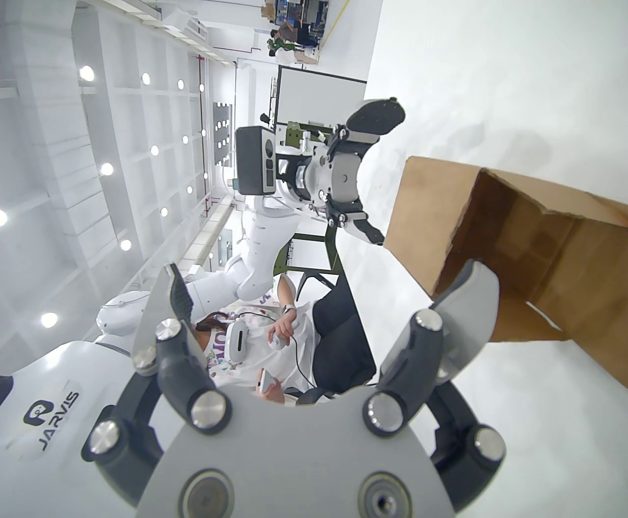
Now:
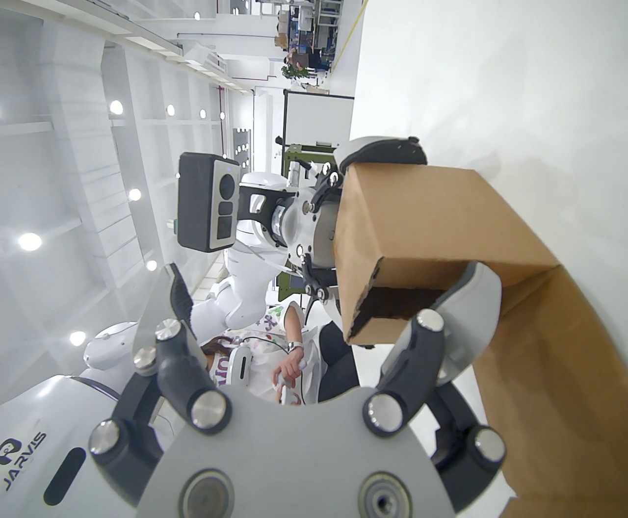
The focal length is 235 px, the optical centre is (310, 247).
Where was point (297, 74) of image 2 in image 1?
[283, 48]
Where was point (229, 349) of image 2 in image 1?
[226, 324]
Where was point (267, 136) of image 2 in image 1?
[250, 112]
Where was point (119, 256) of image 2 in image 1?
[91, 235]
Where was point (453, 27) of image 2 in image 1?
[485, 35]
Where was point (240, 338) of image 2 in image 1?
[235, 313]
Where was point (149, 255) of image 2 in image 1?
[123, 234]
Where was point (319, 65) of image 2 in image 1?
[307, 40]
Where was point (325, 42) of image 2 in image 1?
[314, 17]
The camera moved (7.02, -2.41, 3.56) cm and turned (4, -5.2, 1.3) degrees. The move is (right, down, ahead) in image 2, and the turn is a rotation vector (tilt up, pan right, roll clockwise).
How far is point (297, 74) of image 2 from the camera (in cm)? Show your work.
Same point in image 1: (283, 48)
Lens distortion: too large to triangulate
Estimated depth ≈ 413.1 cm
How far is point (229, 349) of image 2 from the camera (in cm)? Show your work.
Same point in image 1: (226, 324)
Lens distortion: small
Without the rotation = (226, 324) rotated by (-4, 5.2, -1.3) degrees = (249, 342)
Disparity in x = 249 - 229 = 20 px
Pixels from centre = 249 - 310 = -61 px
Depth = (focal length × move right - pixels from centre × move ahead) / disparity = (235 × 7.02 - (-61) × 3.56) / 20 = (1649.7 - (-217.16)) / 20 = 1866.86 / 20 = 93.3 cm
